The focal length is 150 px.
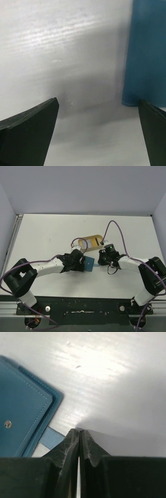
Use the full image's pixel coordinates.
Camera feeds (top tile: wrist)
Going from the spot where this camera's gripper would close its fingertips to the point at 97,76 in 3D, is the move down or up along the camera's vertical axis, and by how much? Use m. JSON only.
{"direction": "up", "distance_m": 0.025}

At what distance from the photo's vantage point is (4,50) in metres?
0.154

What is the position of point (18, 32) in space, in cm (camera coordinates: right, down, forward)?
(-5.9, -4.7, 14.9)

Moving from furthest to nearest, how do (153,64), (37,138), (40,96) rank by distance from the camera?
(40,96), (153,64), (37,138)

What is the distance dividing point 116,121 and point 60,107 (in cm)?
6.5

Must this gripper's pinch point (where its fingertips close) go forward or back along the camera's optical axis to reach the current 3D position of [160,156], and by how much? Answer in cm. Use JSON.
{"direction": "back", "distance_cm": 6.1}

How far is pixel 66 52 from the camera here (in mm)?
151

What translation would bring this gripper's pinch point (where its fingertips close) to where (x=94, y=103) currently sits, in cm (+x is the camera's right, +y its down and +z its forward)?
(-0.3, 0.5, 1.5)

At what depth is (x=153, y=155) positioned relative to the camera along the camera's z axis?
0.325ft

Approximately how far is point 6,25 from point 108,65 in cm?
10.2

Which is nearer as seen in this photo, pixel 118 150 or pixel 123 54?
pixel 123 54

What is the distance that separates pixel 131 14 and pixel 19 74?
12.5 centimetres

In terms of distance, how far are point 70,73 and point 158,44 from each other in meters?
0.090

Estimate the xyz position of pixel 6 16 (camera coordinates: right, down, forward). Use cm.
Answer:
(-6.8, -6.0, 14.6)

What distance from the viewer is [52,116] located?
0.137 meters

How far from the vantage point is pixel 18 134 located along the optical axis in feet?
0.286

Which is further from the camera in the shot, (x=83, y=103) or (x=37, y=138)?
(x=83, y=103)

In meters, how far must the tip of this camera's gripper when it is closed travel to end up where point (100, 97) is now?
0.014

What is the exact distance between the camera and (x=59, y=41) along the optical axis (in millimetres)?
149

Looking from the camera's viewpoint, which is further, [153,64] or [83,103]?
[83,103]

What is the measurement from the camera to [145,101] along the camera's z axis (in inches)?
5.04

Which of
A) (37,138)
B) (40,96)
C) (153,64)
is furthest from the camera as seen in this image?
(40,96)

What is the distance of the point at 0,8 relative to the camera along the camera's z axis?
0.144 meters

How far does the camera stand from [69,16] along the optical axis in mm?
143

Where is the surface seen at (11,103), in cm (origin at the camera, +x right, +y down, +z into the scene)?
(-7.4, 2.2, 16.7)

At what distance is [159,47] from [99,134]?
0.114 metres

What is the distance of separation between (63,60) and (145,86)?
0.087 meters
